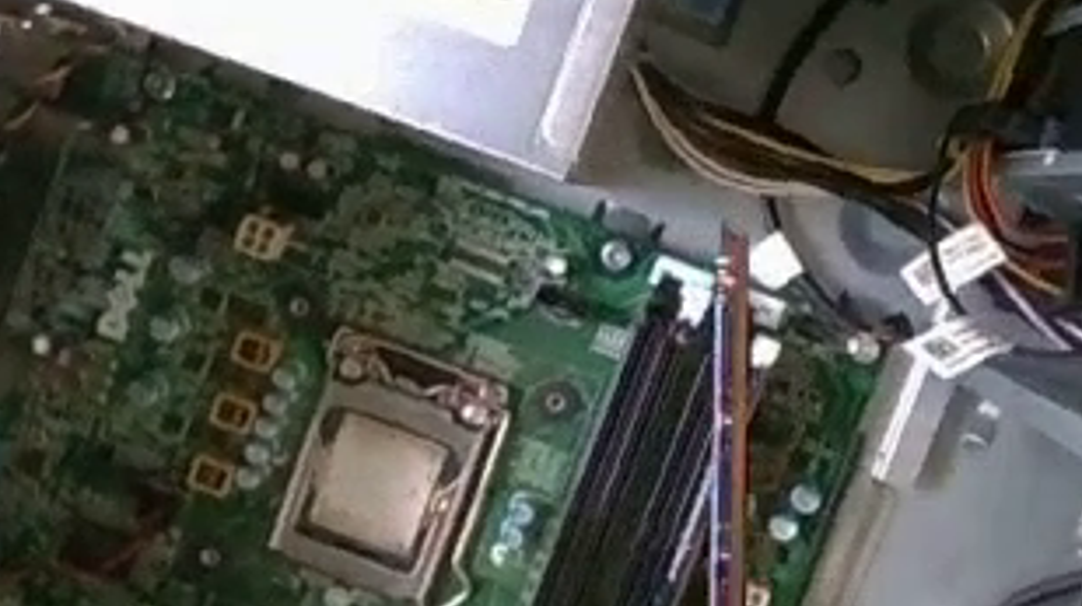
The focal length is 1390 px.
1. How much jaw opening does the CPU socket require (inches)?
2.0 inches, roughly.
2. the depth at the CPU socket (inches)?
It's 14.9 inches away.
